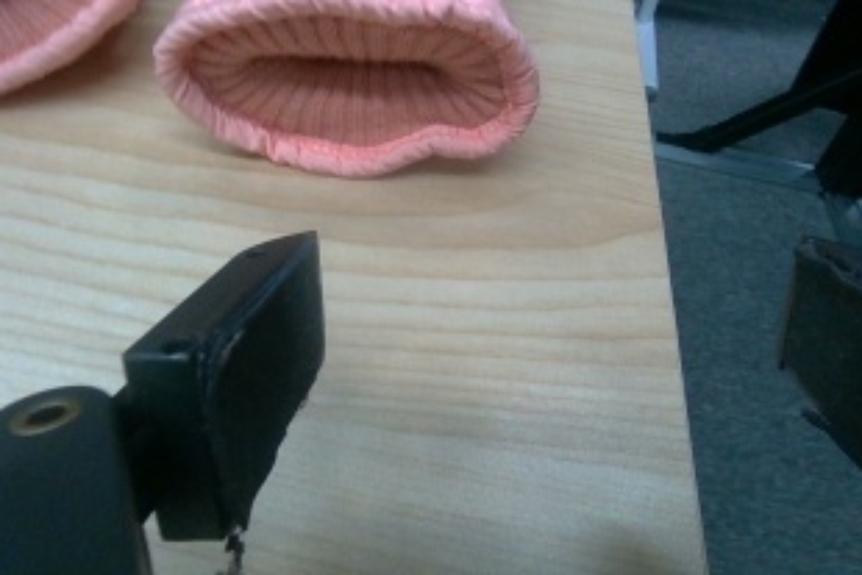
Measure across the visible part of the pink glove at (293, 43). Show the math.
Physical span ~ 8.9 cm
Edges: (159, 43), (524, 43)
Apparent span = 524 - 159 = 365 px
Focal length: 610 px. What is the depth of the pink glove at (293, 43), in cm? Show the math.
Depth = focal length * physical span / apparent span = 610 * 8.9 / 365 = 14.9 cm
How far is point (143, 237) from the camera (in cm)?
15.1
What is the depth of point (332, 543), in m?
0.108
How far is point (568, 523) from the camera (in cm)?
11.7
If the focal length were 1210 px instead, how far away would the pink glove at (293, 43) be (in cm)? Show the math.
Depth = focal length * physical span / apparent span = 1210 * 8.9 / 365 = 29.5 cm
